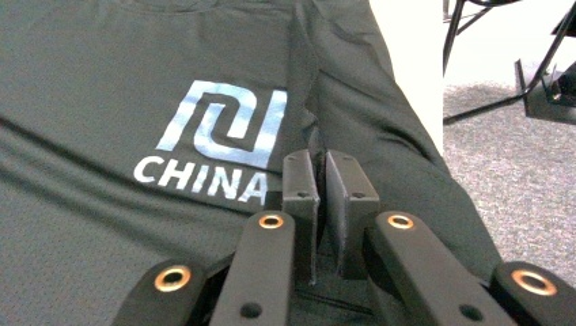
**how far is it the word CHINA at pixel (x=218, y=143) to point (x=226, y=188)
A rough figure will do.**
3 cm

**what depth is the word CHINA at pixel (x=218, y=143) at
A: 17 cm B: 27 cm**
A

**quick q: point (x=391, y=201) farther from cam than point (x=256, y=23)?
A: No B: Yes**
A

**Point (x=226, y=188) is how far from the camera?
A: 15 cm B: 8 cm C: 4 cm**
A

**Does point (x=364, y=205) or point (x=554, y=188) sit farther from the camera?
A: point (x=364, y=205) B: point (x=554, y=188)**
B

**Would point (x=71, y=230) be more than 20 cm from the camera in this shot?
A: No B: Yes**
A

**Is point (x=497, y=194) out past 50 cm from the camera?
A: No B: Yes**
B

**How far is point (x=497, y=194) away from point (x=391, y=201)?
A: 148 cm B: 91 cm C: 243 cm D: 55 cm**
B

